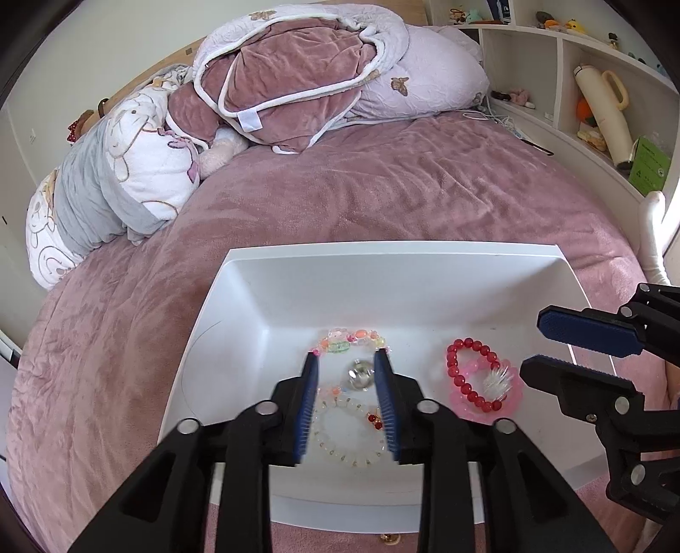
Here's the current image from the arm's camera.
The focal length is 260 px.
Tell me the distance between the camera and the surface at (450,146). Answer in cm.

48.2 centimetres.

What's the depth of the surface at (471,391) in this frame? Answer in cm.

19.3 centimetres.

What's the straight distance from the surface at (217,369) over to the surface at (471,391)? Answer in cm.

20.8 centimetres.

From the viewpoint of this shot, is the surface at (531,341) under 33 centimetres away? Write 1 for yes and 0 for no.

1

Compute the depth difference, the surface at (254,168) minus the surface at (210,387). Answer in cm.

32.1 centimetres.

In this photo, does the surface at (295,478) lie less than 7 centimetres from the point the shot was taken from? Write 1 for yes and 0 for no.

0

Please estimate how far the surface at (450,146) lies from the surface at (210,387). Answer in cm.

61.0 centimetres.

